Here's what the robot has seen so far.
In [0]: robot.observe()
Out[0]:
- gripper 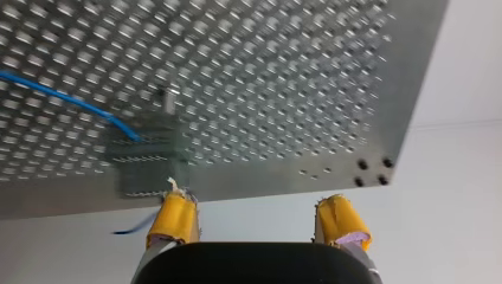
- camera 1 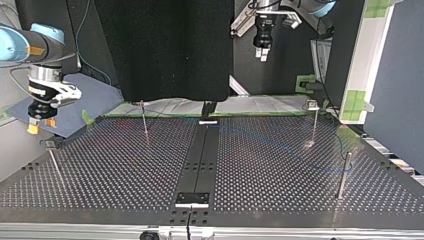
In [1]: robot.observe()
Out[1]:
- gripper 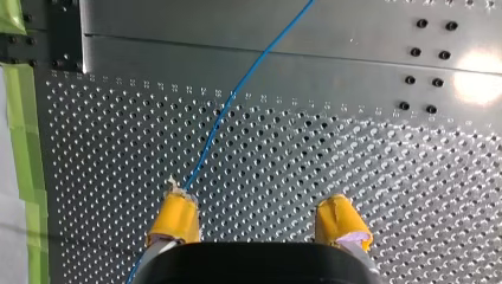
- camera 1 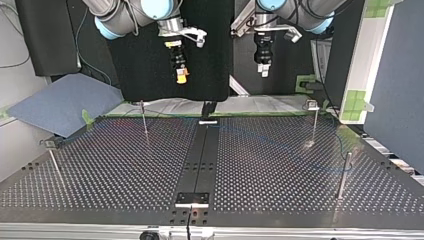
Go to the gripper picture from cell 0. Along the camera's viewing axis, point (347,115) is 38 cm out.
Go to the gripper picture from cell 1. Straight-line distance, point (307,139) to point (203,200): 17 cm.
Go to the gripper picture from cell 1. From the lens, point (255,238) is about 51 cm away.
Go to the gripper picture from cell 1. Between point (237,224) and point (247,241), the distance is 3 cm.
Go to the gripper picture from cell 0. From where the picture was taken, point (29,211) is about 42 cm away.
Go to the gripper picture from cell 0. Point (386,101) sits 37 cm from the camera.
